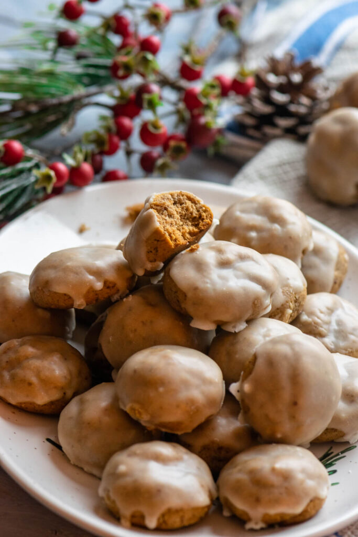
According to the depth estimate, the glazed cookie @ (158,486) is 13.8 inches from the camera.
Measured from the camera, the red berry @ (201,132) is 21.9 inches away.
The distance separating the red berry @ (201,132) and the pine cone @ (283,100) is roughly 3.2 inches.
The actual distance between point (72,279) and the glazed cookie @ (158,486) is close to 3.8 inches.
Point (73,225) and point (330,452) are 7.3 inches apart.
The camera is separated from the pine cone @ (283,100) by 23.8 inches.
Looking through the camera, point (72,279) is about 15.4 inches away.
